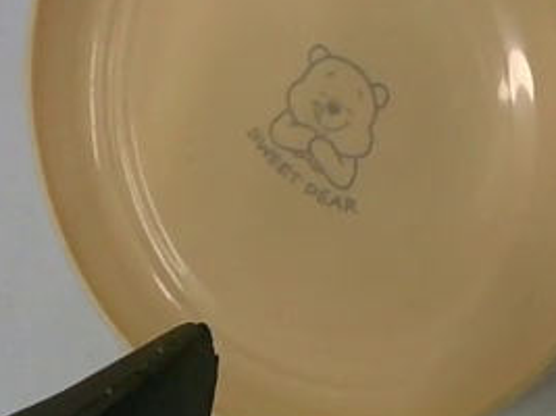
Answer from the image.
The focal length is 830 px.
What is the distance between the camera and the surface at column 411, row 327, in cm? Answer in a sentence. It's roughly 24.4 cm from the lens.
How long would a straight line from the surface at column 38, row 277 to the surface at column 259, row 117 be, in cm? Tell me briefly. 15.3 cm
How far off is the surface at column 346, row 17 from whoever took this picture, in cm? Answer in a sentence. The surface at column 346, row 17 sits about 24.4 cm away.
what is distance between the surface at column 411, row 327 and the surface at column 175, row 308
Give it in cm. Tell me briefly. Approximately 8.4 cm.
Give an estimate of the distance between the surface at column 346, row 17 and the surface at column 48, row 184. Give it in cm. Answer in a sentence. They're about 11.5 cm apart.
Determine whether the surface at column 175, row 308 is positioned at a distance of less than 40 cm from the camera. yes
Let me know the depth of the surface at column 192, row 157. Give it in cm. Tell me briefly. Around 28.0 cm.
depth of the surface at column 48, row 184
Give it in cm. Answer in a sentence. It's roughly 28.8 cm from the lens.
